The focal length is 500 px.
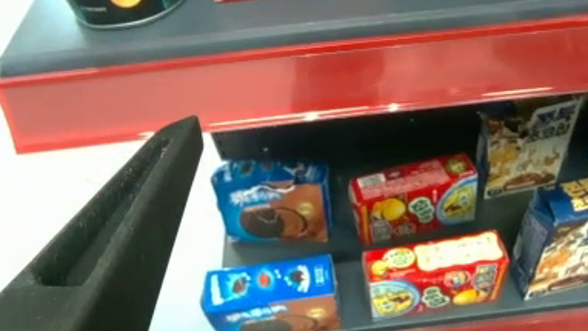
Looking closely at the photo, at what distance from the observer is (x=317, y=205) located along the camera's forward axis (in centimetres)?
60.7

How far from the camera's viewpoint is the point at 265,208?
0.618 m

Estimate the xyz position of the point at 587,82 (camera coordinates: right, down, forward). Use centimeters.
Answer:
(15.8, -4.5, 25.4)

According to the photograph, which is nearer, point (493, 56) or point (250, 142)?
point (493, 56)

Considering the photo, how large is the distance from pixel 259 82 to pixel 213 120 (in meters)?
0.033

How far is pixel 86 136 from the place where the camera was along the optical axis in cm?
28.5

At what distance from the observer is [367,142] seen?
684mm

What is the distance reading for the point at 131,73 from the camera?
0.270 metres

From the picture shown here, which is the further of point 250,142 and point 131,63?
point 250,142

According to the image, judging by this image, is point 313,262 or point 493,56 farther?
point 313,262

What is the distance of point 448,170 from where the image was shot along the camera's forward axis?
578 millimetres

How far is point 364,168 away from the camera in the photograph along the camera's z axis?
2.167ft

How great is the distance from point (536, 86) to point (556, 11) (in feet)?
0.130

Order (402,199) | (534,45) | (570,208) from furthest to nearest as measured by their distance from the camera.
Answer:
(402,199) > (570,208) > (534,45)

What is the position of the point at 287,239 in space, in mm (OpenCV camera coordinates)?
(-7, 94, 646)

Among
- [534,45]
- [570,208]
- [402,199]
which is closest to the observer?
[534,45]

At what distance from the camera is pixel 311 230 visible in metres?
0.632

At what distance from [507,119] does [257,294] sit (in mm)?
333

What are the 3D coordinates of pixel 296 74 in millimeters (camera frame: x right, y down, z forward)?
(2, -47, 264)

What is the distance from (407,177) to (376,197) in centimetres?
4.5

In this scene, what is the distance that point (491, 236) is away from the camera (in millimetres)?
518

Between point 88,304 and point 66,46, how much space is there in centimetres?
23.4

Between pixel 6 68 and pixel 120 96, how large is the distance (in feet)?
0.200
